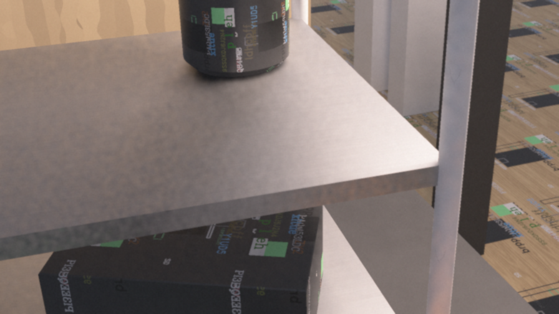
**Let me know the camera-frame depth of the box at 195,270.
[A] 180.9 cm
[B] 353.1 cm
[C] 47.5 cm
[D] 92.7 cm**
C

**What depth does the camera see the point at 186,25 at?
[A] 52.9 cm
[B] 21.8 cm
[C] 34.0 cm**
A

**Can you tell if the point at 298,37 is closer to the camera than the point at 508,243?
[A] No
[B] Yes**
B

